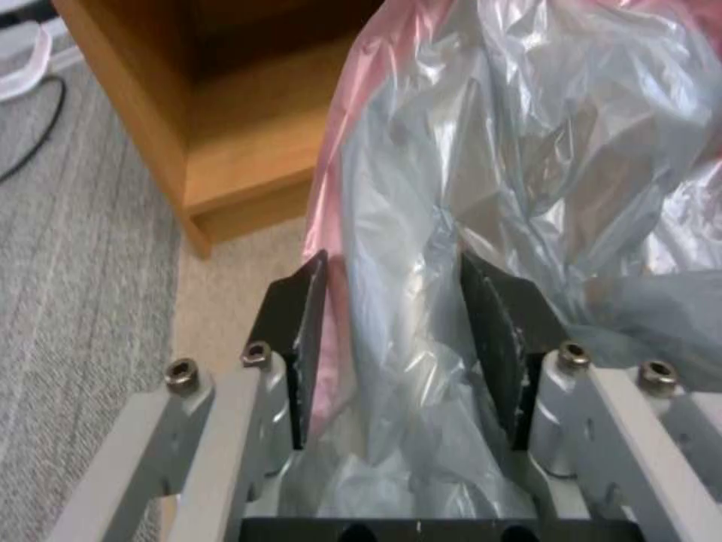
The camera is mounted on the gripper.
Of point (28, 490) and point (298, 65), the one nearer the lens is point (28, 490).
The camera sees point (212, 252) at a depth of 47.0 centimetres.
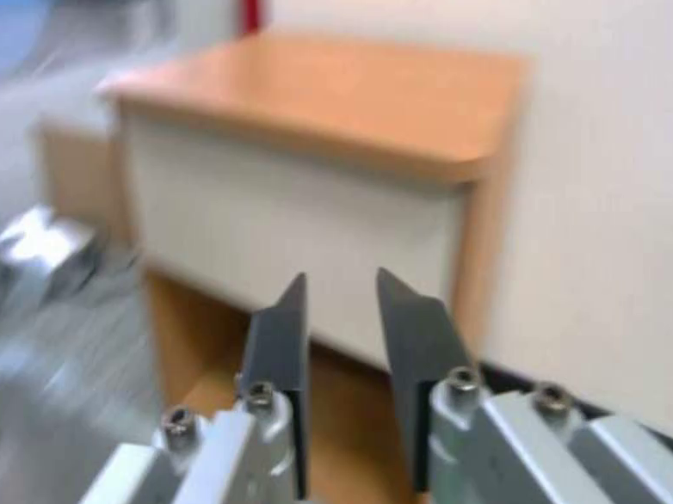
Of the table located at (313, 97) and point (15, 138), the one nearer the lens is the table located at (313, 97).
The camera sees point (164, 88) at a depth of 42.5 centimetres.
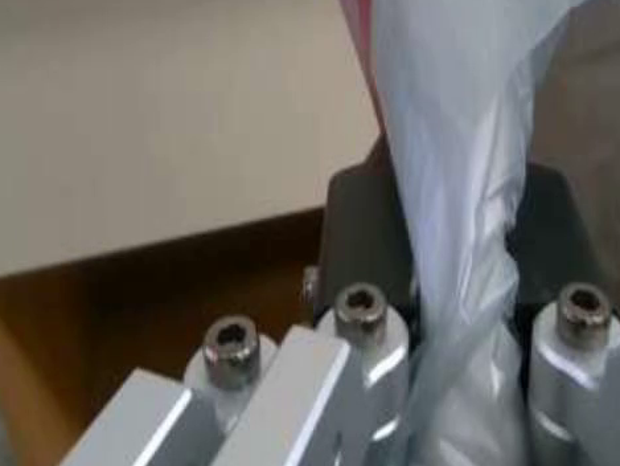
Of point (41, 260) and point (407, 11), the one nearer the lens is point (407, 11).
The camera sees point (358, 187) at a depth of 12.2 centimetres.
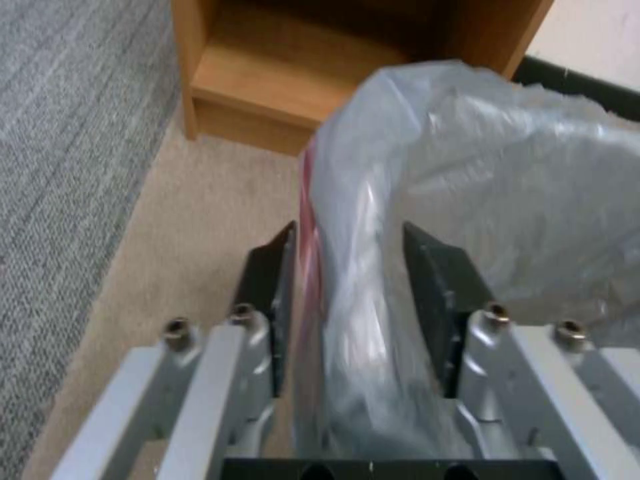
The camera sees point (123, 181) at a depth of 41.3 centimetres.
